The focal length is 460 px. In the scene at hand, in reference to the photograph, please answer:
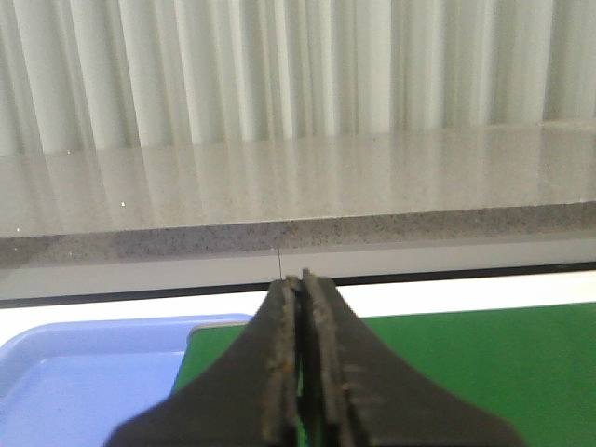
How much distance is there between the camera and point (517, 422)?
0.267 m

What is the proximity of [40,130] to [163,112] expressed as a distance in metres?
0.281

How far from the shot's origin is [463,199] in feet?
1.910

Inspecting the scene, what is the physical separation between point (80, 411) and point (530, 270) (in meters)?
0.534

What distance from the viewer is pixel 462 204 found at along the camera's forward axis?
56.8cm

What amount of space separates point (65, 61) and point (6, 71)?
0.399 ft

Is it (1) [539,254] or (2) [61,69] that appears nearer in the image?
(1) [539,254]

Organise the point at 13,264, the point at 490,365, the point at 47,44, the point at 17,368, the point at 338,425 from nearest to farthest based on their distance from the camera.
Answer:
the point at 338,425
the point at 490,365
the point at 17,368
the point at 13,264
the point at 47,44

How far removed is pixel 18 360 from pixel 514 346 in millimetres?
442

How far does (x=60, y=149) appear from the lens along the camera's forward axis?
3.503 feet

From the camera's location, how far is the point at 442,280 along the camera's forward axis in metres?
0.570

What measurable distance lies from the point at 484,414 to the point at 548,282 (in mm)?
558

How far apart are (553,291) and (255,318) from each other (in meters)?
0.531

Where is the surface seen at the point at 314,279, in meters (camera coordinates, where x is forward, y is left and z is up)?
(0.111, -0.004, -0.019)

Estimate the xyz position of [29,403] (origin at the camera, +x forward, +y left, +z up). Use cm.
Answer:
(41.0, 24.0, -17.9)

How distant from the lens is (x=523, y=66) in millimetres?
1062

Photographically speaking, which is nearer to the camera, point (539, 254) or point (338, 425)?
point (338, 425)

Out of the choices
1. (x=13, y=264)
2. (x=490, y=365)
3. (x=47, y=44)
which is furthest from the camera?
(x=47, y=44)

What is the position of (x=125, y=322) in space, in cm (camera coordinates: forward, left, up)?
(47.4, 17.9, -12.4)

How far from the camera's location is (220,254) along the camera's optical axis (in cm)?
57.8

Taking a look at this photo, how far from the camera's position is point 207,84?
1.022m

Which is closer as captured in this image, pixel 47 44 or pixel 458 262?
pixel 458 262

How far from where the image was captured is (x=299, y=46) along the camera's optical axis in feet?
3.300
